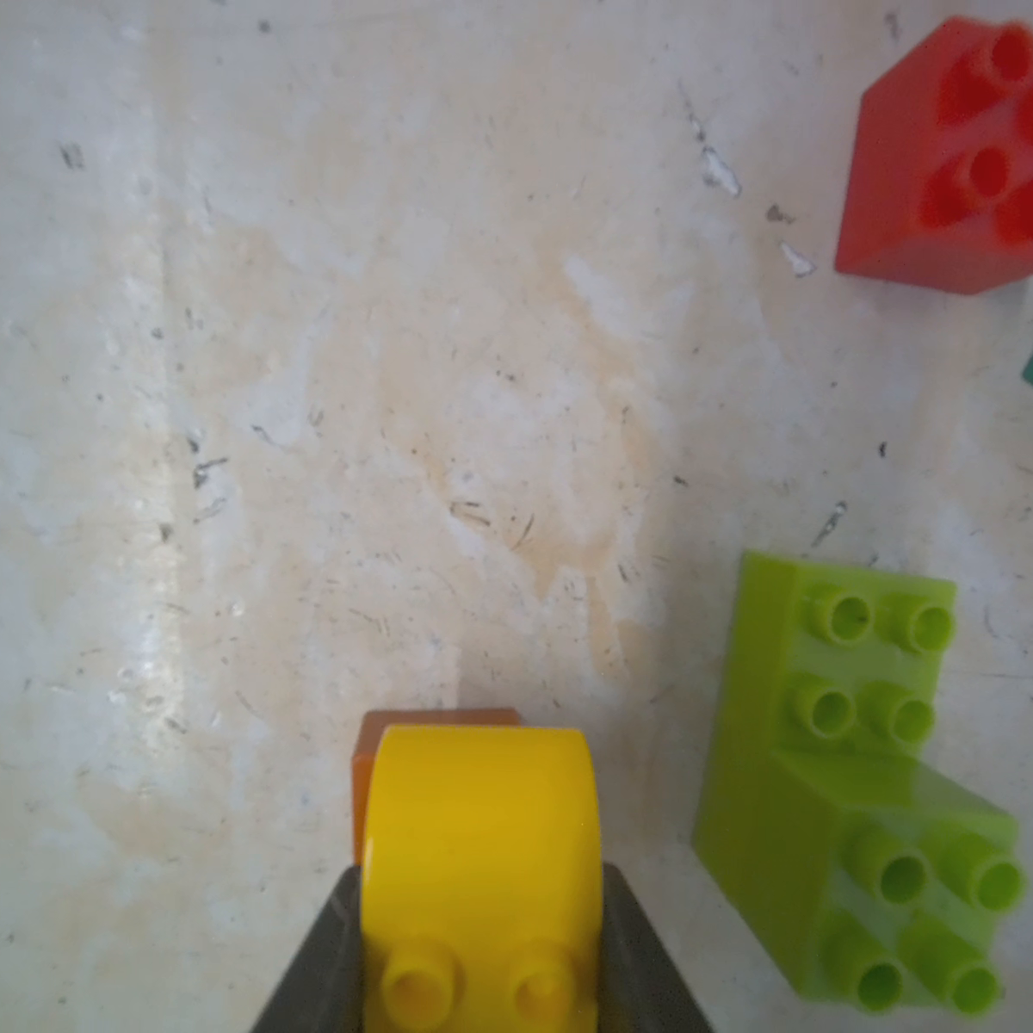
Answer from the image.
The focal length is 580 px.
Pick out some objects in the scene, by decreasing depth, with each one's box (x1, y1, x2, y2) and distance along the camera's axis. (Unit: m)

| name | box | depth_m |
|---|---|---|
| lime green toy block | [713, 552, 956, 761] | 0.104 |
| lime green toy block | [694, 751, 1024, 1016] | 0.086 |

